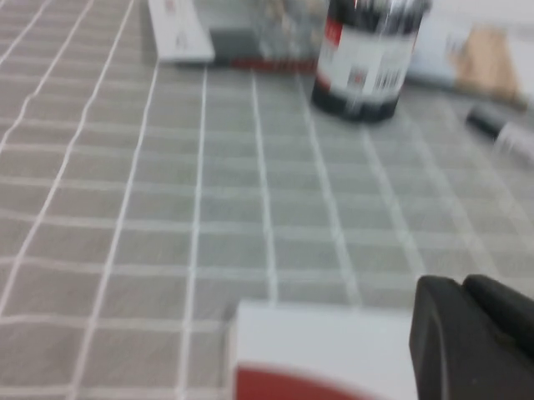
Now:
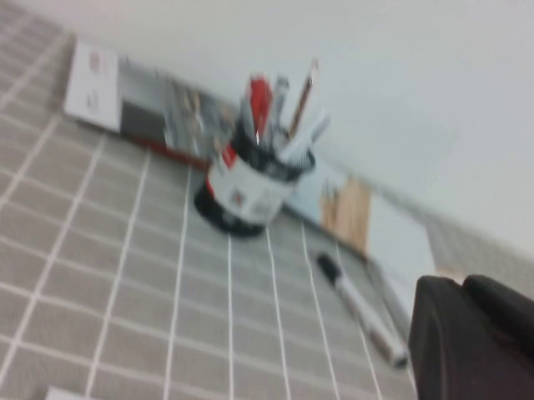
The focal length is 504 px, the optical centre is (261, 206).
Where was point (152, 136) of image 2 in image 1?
[248, 53]
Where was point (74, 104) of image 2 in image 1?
[166, 49]
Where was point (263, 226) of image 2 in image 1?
[393, 102]
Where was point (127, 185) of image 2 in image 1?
[242, 108]
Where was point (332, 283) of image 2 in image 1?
[495, 139]
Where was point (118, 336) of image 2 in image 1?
[285, 245]
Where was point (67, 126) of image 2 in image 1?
[168, 73]
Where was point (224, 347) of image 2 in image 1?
[393, 230]
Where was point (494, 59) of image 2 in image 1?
out of view
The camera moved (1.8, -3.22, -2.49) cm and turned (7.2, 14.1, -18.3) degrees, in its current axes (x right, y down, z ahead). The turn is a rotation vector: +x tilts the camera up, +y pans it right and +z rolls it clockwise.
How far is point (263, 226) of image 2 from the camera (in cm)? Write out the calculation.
In image 1: (393, 102)
Lens distortion: small
With the camera's turn undone = (393, 102) rotated by (-7.2, -14.1, 18.3) degrees = (282, 194)
Disparity in y = 194 - 226 = -32 px
Pixels from centre = 194 - 206 = -12 px
Depth = (focal length × move down - pixels from centre × move ahead) / disparity = (504 × (-3.22) - (-12) × (-2.49)) / (-32) = (-1622.88 - 29.88) / (-32) = -1652.76 / (-32) = 51.6 cm
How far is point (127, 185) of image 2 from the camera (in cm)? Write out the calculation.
In image 1: (242, 108)
Lens distortion: small
With the camera's turn undone = (242, 108) rotated by (-7.2, -14.1, 18.3) degrees = (140, 149)
Disparity in y = 149 - 185 = -36 px
Pixels from centre = 149 - 206 = -57 px
Depth = (focal length × move down - pixels from centre × move ahead) / disparity = (504 × (-3.22) - (-57) × (-2.49)) / (-36) = (-1622.88 - 141.93) / (-36) = -1764.81 / (-36) = 49.0 cm
